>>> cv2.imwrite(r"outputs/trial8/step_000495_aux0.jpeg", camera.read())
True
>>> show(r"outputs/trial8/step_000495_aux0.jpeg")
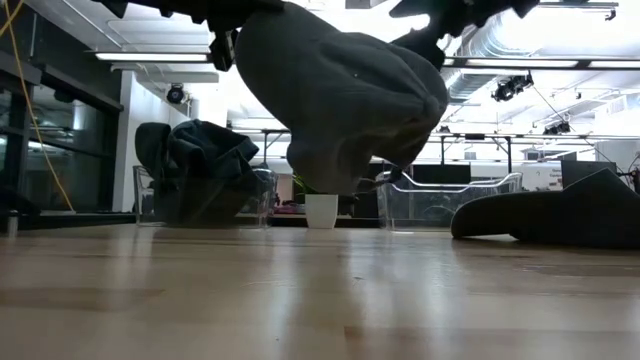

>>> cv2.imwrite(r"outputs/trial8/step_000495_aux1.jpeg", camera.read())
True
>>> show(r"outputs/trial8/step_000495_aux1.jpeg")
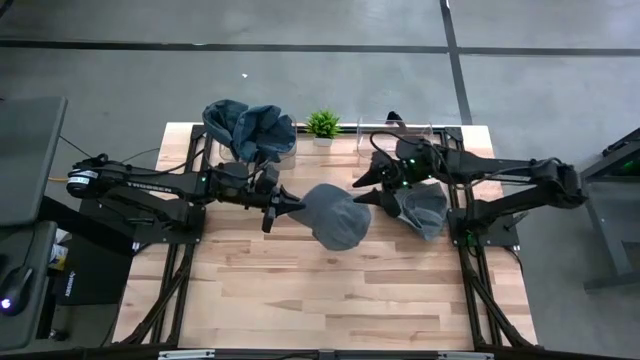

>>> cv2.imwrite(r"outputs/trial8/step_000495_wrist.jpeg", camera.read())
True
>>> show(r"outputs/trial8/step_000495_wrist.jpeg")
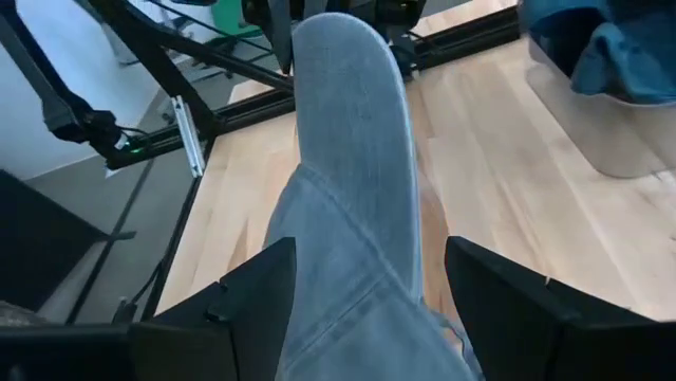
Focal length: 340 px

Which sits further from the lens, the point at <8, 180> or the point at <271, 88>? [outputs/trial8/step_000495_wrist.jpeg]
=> the point at <8, 180>
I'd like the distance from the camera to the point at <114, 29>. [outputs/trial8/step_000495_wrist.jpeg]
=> 54.0 cm
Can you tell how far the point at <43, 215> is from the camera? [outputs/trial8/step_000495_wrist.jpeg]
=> 194.4 cm
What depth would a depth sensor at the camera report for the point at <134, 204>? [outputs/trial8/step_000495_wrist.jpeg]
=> 207.2 cm
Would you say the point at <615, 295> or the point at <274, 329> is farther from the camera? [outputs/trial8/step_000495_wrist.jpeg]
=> the point at <615, 295>
